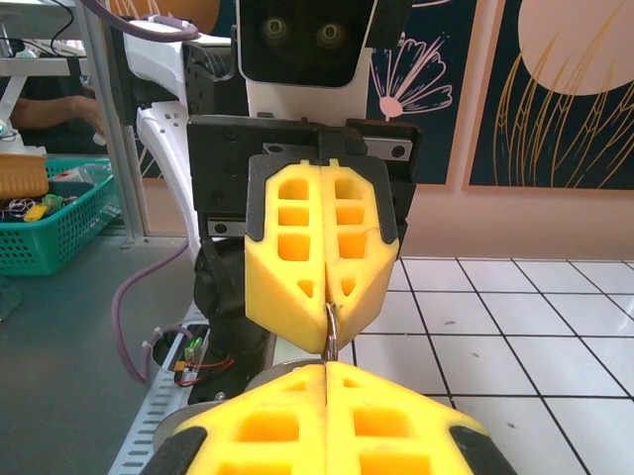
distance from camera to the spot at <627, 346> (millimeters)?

Roughly 496 millimeters.

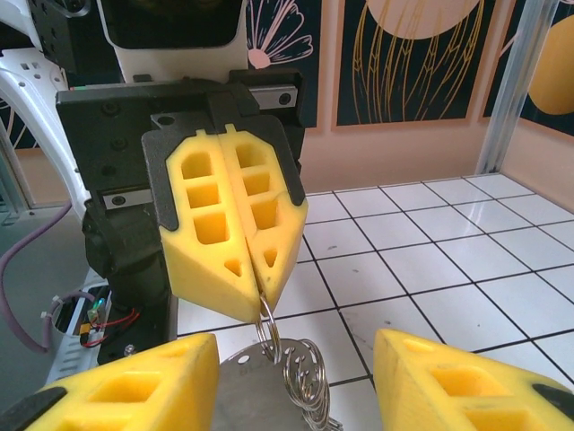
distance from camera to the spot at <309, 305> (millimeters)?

Roughly 453 millimeters.

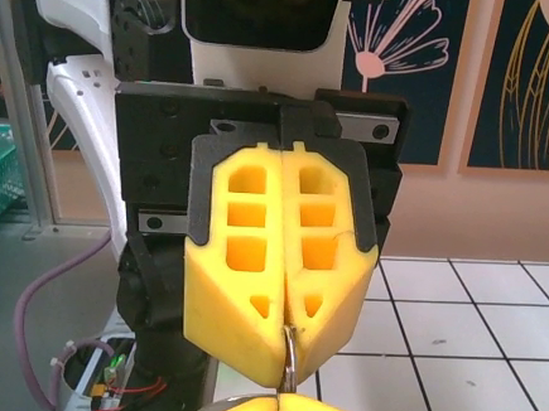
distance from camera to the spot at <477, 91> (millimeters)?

Roughly 684 millimeters.

